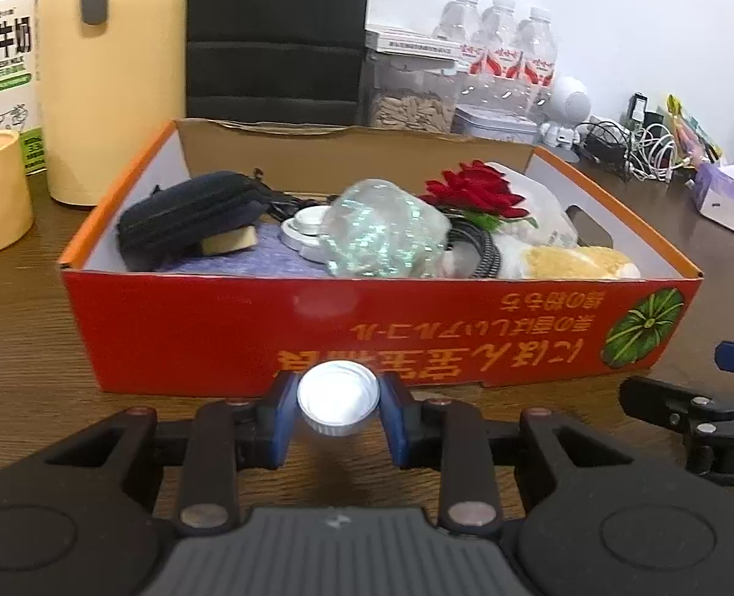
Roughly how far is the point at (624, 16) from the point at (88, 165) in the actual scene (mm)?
Roughly 839 mm
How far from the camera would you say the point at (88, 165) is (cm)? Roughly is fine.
Roughly 31 cm
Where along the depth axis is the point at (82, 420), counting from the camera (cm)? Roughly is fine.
Roughly 17 cm
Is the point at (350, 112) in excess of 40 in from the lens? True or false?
False
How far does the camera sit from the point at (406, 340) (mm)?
Roughly 193 mm
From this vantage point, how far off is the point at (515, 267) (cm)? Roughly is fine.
Roughly 24 cm
